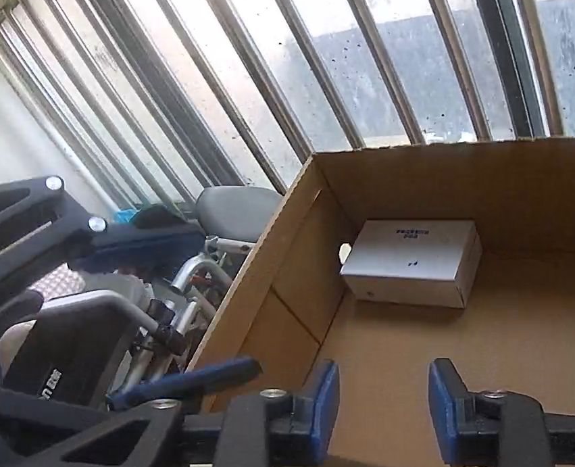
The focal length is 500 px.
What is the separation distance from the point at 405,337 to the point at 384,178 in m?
0.122

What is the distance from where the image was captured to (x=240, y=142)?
104.9 centimetres

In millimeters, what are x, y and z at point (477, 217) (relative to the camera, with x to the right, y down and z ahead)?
(141, -13, 357)

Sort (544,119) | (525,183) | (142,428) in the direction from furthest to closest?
(544,119)
(525,183)
(142,428)

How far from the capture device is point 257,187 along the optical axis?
104.2 cm

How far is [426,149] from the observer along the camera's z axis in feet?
1.118

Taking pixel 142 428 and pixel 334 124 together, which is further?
pixel 334 124

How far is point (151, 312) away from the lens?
2.334 feet

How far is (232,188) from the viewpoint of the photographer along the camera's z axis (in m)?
0.975

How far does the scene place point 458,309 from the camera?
360 millimetres

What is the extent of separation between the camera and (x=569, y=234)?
1.054ft

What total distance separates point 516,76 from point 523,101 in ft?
0.140

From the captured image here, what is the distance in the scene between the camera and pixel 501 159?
0.310 meters

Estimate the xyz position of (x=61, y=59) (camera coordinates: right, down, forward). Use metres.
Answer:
(-0.608, -0.450, 1.173)

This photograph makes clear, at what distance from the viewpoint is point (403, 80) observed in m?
0.743

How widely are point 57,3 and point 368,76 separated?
79.1 centimetres

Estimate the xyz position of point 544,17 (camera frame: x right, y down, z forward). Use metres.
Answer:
(0.344, -0.308, 0.588)

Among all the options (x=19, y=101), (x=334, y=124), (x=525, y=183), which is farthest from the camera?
(x=19, y=101)

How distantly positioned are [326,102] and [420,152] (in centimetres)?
52.4

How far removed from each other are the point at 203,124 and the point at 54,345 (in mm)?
626

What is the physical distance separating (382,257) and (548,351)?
0.144 metres

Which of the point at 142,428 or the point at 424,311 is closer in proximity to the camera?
the point at 142,428

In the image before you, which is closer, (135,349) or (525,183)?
(525,183)
